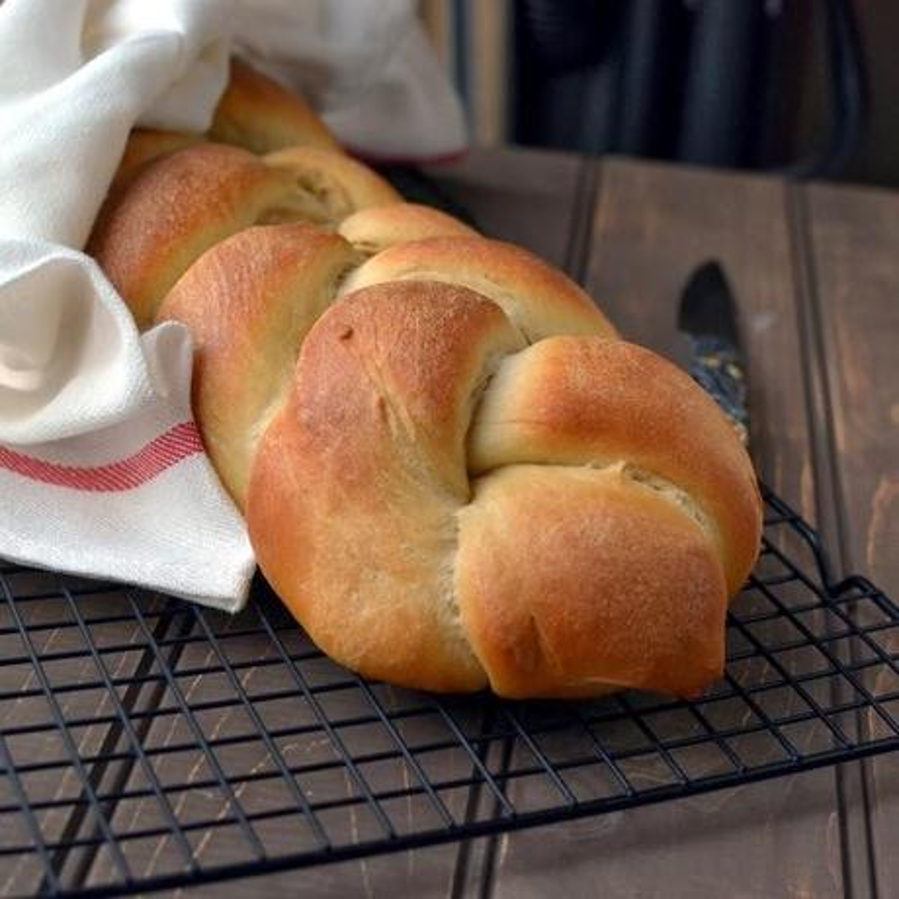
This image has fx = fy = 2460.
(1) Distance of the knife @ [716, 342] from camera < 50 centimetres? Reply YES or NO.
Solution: NO
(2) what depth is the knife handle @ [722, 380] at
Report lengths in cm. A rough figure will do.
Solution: 94 centimetres
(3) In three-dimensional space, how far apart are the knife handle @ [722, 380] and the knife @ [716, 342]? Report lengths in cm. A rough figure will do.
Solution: 3 centimetres
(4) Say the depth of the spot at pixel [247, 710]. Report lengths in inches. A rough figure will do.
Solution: 30 inches
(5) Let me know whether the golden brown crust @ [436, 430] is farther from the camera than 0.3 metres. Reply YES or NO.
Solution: YES
